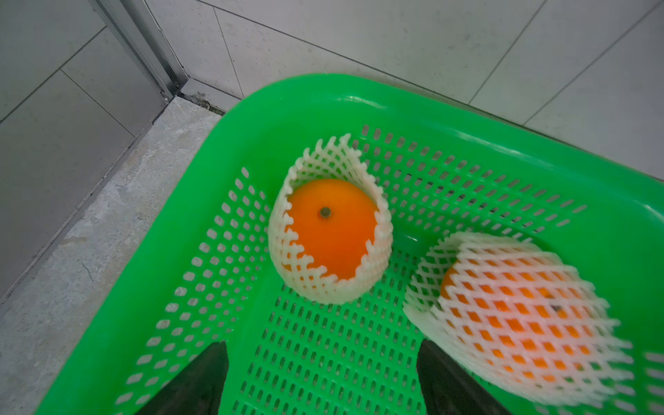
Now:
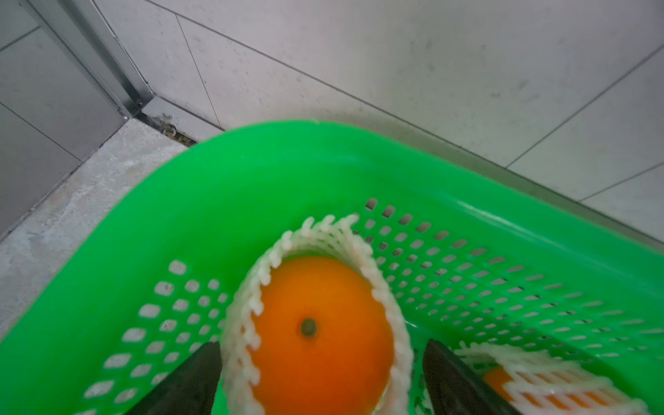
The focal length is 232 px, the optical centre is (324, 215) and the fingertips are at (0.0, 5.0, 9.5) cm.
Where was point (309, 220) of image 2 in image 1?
[319, 140]
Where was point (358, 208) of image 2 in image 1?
[356, 133]
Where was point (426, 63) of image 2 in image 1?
[401, 28]
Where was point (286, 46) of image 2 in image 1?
[301, 25]
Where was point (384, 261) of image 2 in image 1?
[378, 180]
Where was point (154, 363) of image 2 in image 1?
[227, 246]
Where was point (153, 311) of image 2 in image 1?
[227, 208]
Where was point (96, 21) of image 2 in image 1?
[147, 18]
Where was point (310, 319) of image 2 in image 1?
[326, 207]
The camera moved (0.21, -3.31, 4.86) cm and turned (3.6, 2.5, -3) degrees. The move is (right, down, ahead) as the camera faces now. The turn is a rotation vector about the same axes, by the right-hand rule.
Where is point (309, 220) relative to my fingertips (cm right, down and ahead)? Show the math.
Same point in image 1: (319, 140)
Lens distortion: small, but non-square pixels can throw off triangulation
Depth ≈ 10.0 cm
Right of the camera = (x - centre x) * depth / focal length = (309 - 324) * 10.0 / 232 = -0.6 cm
Down from the camera = (y - centre y) * depth / focal length = (220 - 215) * 10.0 / 232 = 0.2 cm
From the fingertips = (right, down, depth) - fingertips = (-0.6, 0.2, 10.0) - (0.0, 5.0, 9.5) = (-0.6, -4.8, 0.5) cm
Between the fingers? no
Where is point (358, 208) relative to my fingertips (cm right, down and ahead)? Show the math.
Same point in image 1: (356, 133)
Lens distortion: small, but non-square pixels can throw off triangulation
Depth ≈ 9.7 cm
Right of the camera = (x - centre x) * depth / focal length = (358 - 324) * 9.7 / 232 = 1.4 cm
Down from the camera = (y - centre y) * depth / focal length = (208 - 215) * 9.7 / 232 = -0.3 cm
From the fingertips = (right, down, depth) - fingertips = (1.4, -0.3, 9.7) - (0.0, 5.0, 9.5) = (1.4, -5.3, 0.2) cm
Between the fingers? no
